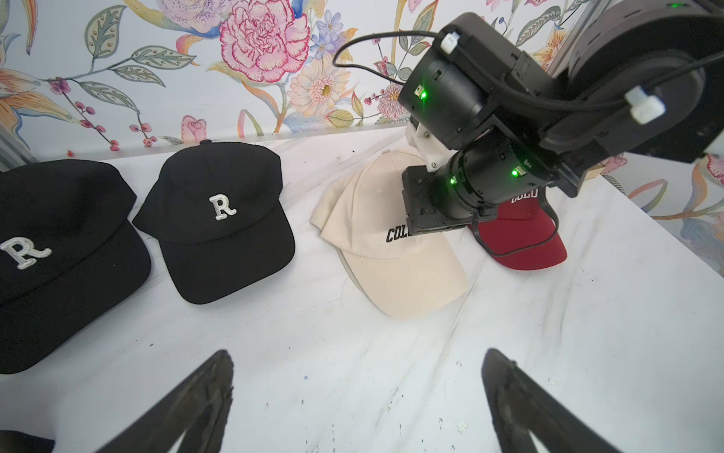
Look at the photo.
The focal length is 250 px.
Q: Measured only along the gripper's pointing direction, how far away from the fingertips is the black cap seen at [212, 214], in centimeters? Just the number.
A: 24.3
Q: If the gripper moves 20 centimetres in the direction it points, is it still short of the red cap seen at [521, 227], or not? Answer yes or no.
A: Yes.
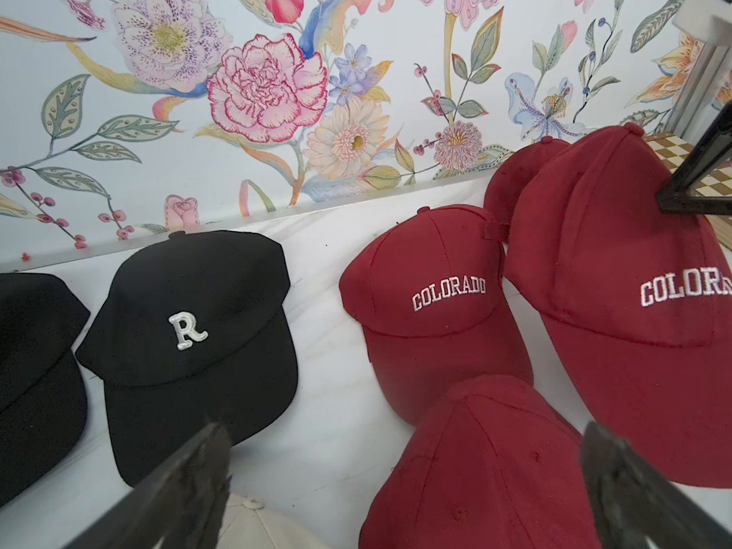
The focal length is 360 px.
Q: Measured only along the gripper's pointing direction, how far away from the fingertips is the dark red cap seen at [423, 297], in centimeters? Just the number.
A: 22.5
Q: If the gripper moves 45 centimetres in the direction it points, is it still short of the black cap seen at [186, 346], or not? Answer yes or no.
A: No.
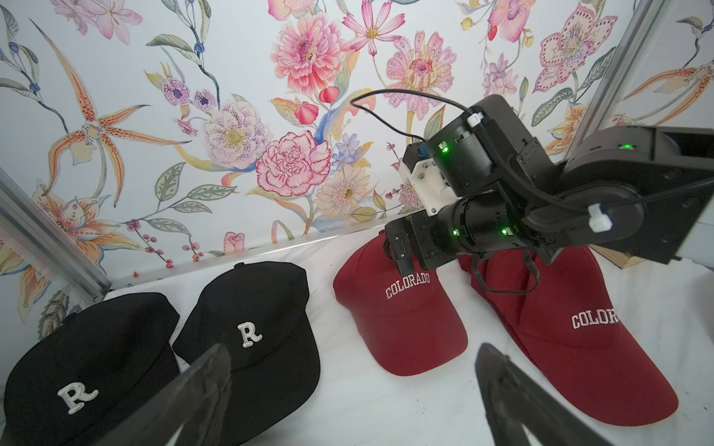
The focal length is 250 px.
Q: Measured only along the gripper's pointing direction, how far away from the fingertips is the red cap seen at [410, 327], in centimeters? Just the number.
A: 19.9
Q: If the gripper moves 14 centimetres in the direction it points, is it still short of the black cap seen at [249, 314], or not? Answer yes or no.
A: Yes.
